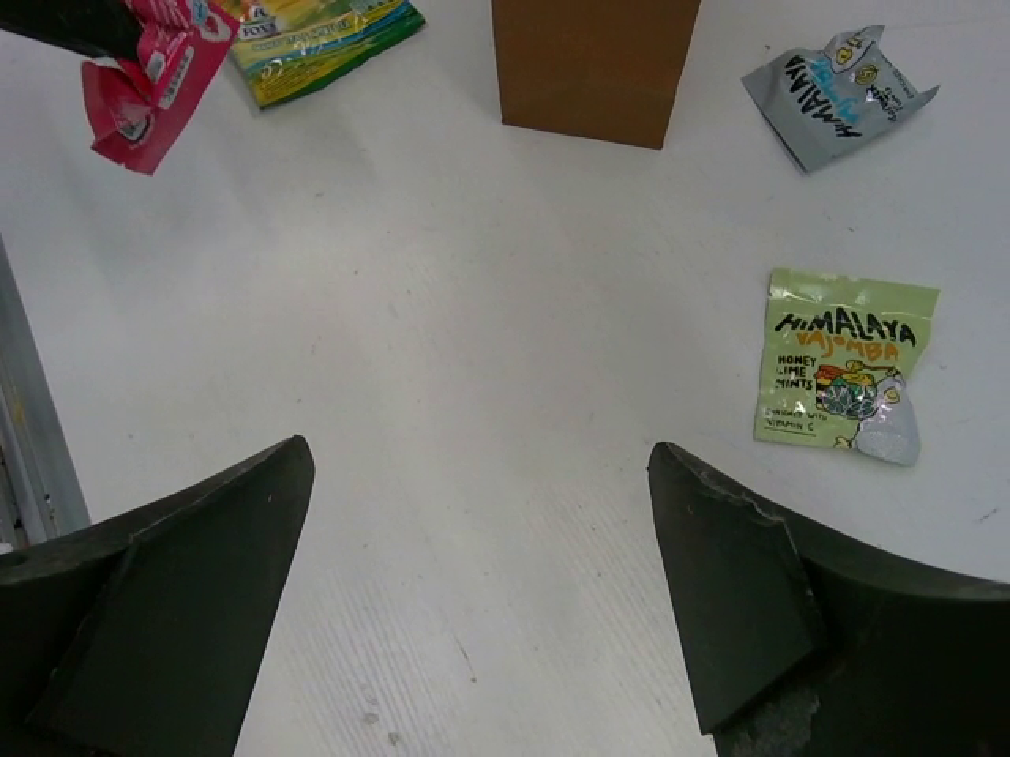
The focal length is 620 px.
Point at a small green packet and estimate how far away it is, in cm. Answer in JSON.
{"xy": [846, 339], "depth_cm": 35.3}
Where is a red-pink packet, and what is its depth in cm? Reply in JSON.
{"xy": [138, 106], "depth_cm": 26.4}
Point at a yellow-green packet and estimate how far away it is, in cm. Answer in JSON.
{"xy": [295, 46], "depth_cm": 42.5}
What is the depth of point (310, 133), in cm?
43.1
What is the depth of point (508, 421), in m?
0.356
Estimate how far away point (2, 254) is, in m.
0.413
